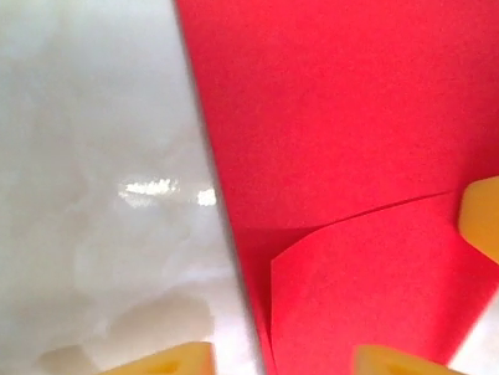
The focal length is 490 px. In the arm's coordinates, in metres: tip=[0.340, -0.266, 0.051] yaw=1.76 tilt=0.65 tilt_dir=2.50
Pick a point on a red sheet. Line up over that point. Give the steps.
Red sheet: at (364, 75)
Going straight down, the gripper lands at: (220, 321)
Gap right in the image ≈ 0.040 m
Gap up in the image ≈ 0.065 m
Image right, in the arm's axes = (cos(yaw), sin(yaw)) = (cos(1.76), sin(1.76)) = (-0.188, 0.982)
Image up, in the arm's axes = (-sin(yaw), cos(yaw)) = (-0.982, -0.188)
Move = gap right · image right + gap up · image up = 0.040 · (-0.188, 0.982) + 0.065 · (-0.982, -0.188) = (-0.071, 0.027) m
Goal = tip + move = (0.340, -0.266) + (-0.071, 0.027) = (0.269, -0.239) m
Length of the move = √((-0.071)² + 0.027²) = 0.076 m
Lined up before moving (within 0.02 m)? 0.076 ≥ 0.02, so no
